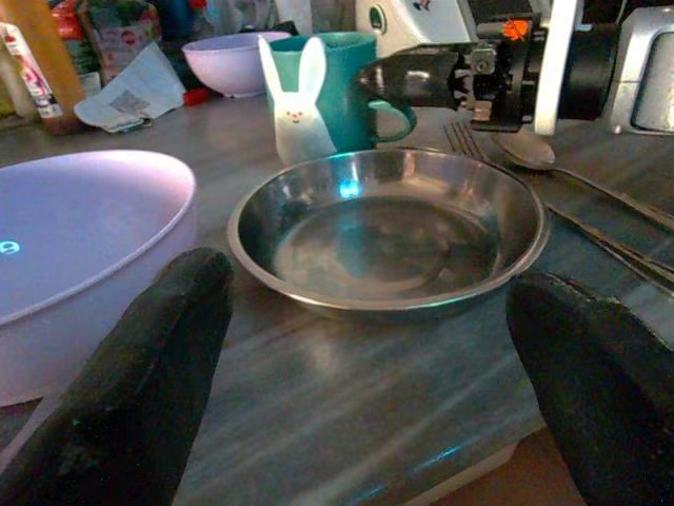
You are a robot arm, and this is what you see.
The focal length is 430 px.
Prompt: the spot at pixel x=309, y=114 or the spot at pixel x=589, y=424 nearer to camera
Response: The spot at pixel x=589, y=424 is the nearer one.

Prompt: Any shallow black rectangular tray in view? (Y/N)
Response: N

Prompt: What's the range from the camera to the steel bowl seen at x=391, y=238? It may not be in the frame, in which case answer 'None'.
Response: It's roughly 24.4 cm from the lens.

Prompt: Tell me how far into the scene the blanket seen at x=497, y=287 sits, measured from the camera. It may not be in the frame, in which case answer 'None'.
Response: None

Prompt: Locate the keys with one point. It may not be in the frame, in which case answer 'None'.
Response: None

